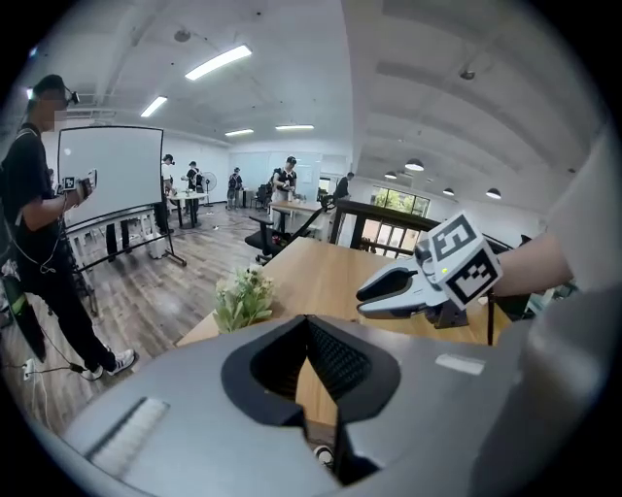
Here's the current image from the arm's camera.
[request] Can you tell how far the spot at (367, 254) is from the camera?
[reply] It's 31.7 inches away.
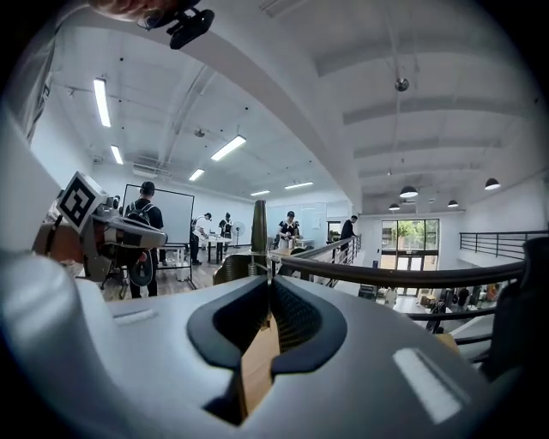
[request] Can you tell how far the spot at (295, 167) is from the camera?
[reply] It's 203.8 inches away.
